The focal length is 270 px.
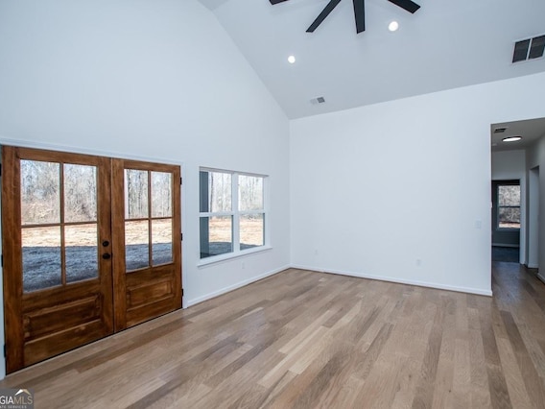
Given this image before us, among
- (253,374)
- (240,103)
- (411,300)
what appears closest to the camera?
(253,374)

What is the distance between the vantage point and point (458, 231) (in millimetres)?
4436

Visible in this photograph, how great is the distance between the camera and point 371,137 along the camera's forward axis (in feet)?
17.1

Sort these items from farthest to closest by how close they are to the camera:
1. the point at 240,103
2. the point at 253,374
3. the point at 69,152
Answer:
the point at 240,103
the point at 69,152
the point at 253,374

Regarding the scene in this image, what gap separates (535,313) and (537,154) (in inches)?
140

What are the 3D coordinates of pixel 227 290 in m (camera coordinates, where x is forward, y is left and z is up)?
(4.57, 0.74, -1.44)

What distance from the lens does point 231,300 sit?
4.19 metres

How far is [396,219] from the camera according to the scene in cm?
497

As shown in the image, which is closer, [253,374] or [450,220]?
[253,374]

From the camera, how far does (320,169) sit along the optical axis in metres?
5.87

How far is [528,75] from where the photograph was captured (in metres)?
3.91

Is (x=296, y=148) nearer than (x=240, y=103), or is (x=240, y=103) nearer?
(x=240, y=103)

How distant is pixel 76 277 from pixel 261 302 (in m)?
2.32

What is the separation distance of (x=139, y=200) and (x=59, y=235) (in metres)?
0.88

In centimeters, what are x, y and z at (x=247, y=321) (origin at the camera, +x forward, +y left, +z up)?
(343, 31, -147)

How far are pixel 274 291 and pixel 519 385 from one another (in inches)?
123

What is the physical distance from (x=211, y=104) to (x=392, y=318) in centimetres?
405

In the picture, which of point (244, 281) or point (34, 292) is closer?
point (34, 292)

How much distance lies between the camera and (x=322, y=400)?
2.01 metres

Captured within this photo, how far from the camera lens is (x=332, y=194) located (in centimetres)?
571

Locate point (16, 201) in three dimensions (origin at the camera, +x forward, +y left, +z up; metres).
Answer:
(2.48, 2.27, 0.03)

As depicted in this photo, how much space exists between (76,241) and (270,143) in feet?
12.5

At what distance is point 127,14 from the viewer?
3.25 m
